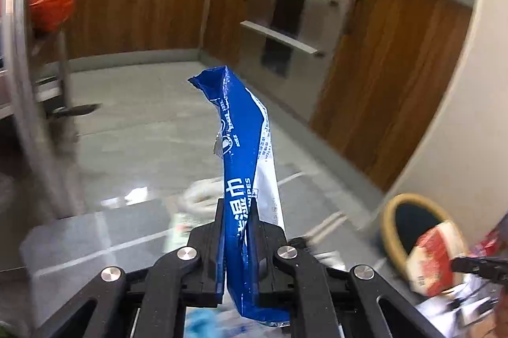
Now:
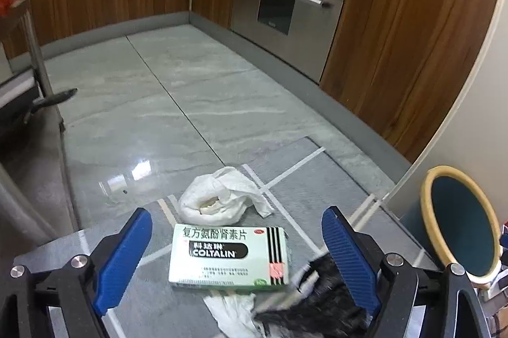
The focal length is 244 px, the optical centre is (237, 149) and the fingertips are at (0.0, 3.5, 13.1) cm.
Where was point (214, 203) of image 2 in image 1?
[206, 200]
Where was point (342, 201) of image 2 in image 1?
[313, 214]
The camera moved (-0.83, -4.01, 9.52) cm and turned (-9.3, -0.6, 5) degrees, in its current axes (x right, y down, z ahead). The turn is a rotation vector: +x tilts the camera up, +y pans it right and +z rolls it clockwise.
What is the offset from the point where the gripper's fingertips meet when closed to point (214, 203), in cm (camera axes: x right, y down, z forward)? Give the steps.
In image 1: (206, 200)
Lens distortion: small
With the camera's turn undone = (206, 200) rotated by (9.3, 0.6, -5) degrees = (212, 162)
Shift in y = 162 - 203 = -41 px
Pixels from centre = 162 - 149 = 13 px
Depth = (focal length · move down - pixels from centre · move ahead) / shift = (244 · (-4.01) - 13 · 9.52) / (-41) = (-978.44 - 123.76) / (-41) = -1102.2 / (-41) = 26.9 cm
Right of the camera ≈ -2.6 cm
Down from the camera ≈ 6.1 cm
Offset = (right, down, depth) - fingertips = (-2.6, 6.1, 26.9) - (0.0, 3.5, 13.1) = (-2.6, 2.6, 13.8) cm
Between the fingers? no
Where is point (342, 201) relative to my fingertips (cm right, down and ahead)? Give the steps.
In image 1: (313, 214)
Lens distortion: small
With the camera's turn undone = (313, 214) rotated by (9.3, 0.6, -5) degrees = (317, 166)
Shift in y = 166 - 201 = -35 px
Pixels from centre = 166 - 149 = 17 px
Depth = (focal length · move down - pixels from centre · move ahead) / shift = (244 · (-4.01) - 17 · 9.52) / (-35) = (-978.44 - 161.84) / (-35) = -1140.28 / (-35) = 32.6 cm
Right of the camera ≈ 15.2 cm
Down from the camera ≈ 7.6 cm
Offset = (right, down, depth) - fingertips = (15.2, 7.6, 32.6) - (0.0, 3.5, 13.1) = (15.2, 4.1, 19.5) cm
Between the fingers? no
